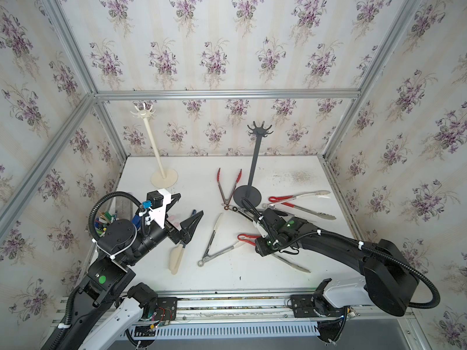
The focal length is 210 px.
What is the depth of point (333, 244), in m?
0.51
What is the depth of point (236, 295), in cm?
78.1
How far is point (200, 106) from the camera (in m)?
1.05
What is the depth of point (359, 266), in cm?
46.2
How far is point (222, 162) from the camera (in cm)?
122.8
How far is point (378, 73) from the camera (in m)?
0.89
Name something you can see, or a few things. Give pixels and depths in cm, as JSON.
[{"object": "cream utensil rack stand", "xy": [163, 178], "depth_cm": 111.8}, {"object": "red tipped steel tongs", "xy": [226, 201], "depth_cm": 102.4}, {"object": "cream tipped steel tongs", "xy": [206, 256], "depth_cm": 85.1}, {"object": "white tipped tongs at right", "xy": [317, 193], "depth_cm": 106.7}]
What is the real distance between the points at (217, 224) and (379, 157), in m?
0.74
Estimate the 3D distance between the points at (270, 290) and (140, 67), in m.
1.04
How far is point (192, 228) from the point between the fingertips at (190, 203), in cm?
7.3
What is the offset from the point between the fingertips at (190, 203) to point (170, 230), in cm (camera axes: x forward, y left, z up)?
-9.0, 3.5, -5.1
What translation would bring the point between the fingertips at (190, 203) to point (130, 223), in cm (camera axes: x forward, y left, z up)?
-14.9, 10.3, -2.3
